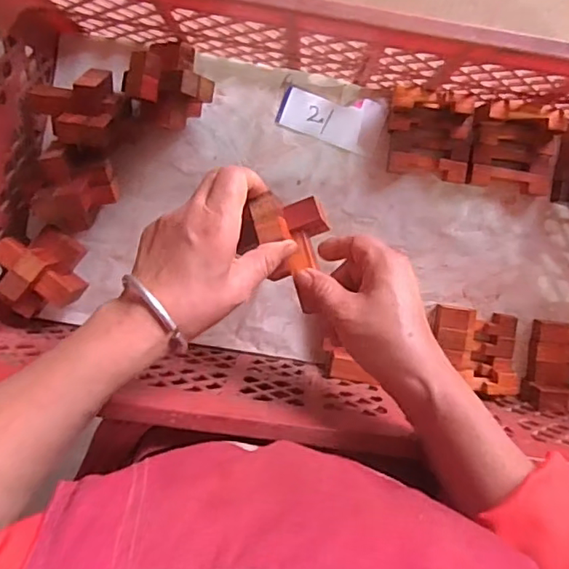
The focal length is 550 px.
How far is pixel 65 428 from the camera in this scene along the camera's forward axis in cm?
37.1

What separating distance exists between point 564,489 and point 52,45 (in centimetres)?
57.8

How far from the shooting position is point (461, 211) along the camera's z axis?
57.0 centimetres

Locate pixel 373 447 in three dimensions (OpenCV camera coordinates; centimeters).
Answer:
(6.6, 11.5, 41.7)

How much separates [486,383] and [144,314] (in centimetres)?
34.4

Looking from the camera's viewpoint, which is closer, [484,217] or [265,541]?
[265,541]

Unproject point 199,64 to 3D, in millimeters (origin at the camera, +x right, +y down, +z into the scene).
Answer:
(-86, -225, 547)

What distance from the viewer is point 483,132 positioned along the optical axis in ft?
1.77

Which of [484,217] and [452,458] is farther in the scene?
[484,217]

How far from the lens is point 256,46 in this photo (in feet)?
1.60

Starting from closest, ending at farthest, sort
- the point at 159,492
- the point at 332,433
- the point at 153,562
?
the point at 153,562
the point at 159,492
the point at 332,433

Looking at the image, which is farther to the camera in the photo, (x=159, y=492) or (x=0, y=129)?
(x=0, y=129)

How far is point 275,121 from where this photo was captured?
0.56 metres

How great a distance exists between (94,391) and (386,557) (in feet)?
0.71

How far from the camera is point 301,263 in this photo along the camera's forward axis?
1.502 ft

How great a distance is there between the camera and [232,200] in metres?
0.40

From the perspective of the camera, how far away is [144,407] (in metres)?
0.43

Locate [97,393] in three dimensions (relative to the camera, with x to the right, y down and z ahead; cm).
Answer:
(-11.6, 6.6, 37.3)

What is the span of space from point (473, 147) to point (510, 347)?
0.684ft

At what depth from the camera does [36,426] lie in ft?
1.18

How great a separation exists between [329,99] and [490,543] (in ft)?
1.41

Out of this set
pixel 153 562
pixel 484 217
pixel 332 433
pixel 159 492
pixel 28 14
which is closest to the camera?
pixel 153 562

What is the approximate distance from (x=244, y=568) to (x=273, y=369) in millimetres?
331
